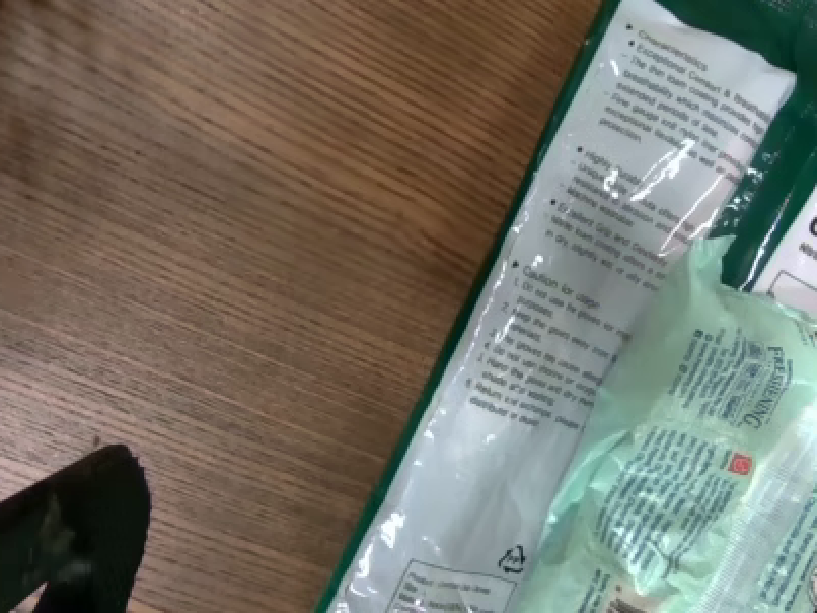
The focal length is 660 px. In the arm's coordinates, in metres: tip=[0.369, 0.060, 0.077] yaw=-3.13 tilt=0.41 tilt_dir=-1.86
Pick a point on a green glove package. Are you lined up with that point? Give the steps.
Green glove package: pixel (797, 114)
Going straight down, the gripper lands at: (447, 350)
Error right in the image ≈ 0.095 m
Error up in the image ≈ 0.066 m
Image right, in the arm's axes = (cos(yaw), sin(yaw)) = (cos(-3.13), sin(-3.13)) = (-1.000, -0.012)
Image up, in the arm's axes = (-sin(yaw), cos(yaw)) = (0.012, -1.000)
Move = error right × image right + error up × image up = 0.095 × (-1.000, -0.012) + 0.066 × (0.012, -1.000) = (-0.094, -0.067) m
New position = tip + move = (0.369, 0.060) + (-0.094, -0.067) = (0.275, -0.007) m
Length of the move = √((-0.094)² + (-0.067)²) = 0.115 m
Lined up (within 0.02 m)? 0.115 ≥ 0.02, so no
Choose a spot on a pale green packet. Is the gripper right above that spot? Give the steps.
Pale green packet: pixel (743, 388)
Going straight down, the gripper lands at: (447, 350)
Error right in the image ≈ 0.066 m
Error up in the image ≈ -0.001 m
Image right, in the arm's axes = (cos(yaw), sin(yaw)) = (cos(-3.13), sin(-3.13)) = (-1.000, -0.012)
Image up, in the arm's axes = (-sin(yaw), cos(yaw)) = (0.012, -1.000)
Move = error right × image right + error up × image up = 0.066 × (-1.000, -0.012) + (-0.001) × (0.012, -1.000) = (-0.066, 0.000) m
New position = tip + move = (0.369, 0.060) + (-0.066, 0.000) = (0.303, 0.060) m
Length of the move = √((-0.066)² + 0.000²) = 0.066 m
Lined up (within 0.02 m)? 0.066 ≥ 0.02, so no
